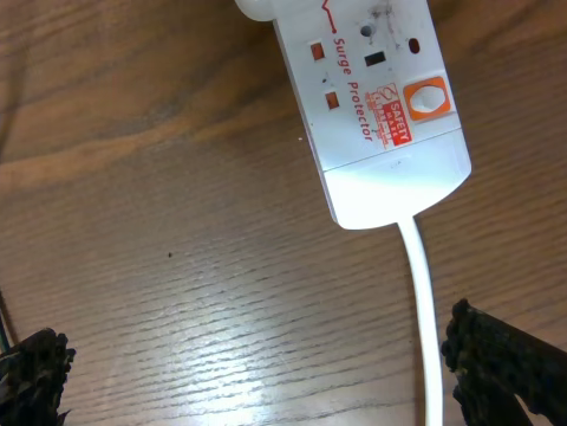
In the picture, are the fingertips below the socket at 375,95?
Yes.
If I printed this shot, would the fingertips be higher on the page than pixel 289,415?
Yes.
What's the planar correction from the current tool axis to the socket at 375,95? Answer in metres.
Right by 0.058 metres, up by 0.048 metres.
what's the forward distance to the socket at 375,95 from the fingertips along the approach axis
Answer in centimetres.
10.0 centimetres.
